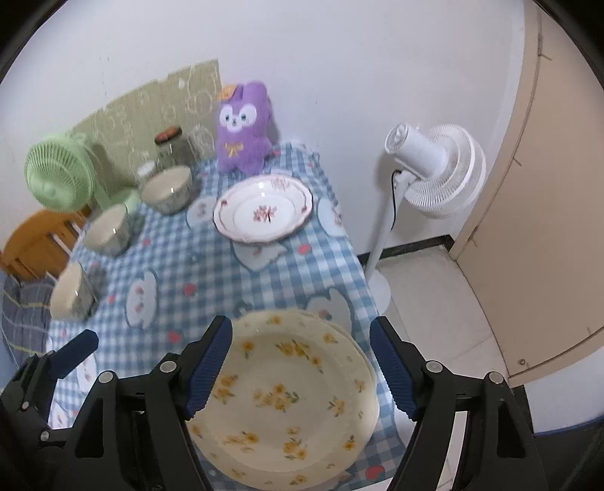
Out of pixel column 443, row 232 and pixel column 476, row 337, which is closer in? pixel column 476, row 337
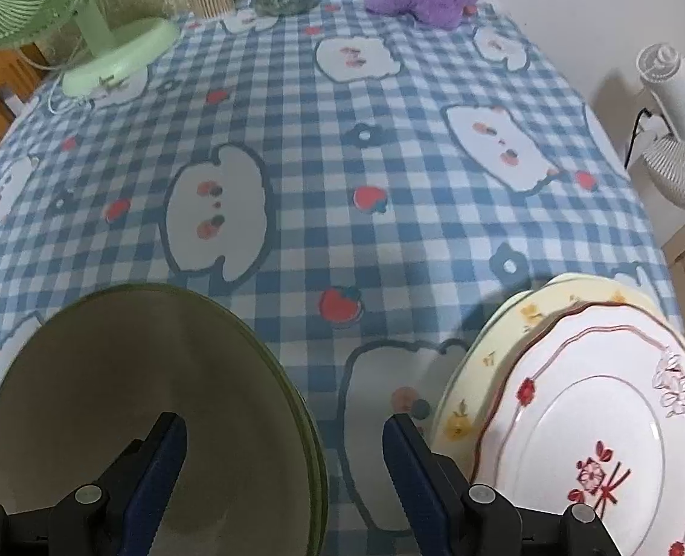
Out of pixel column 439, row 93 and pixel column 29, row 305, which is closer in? pixel column 29, row 305
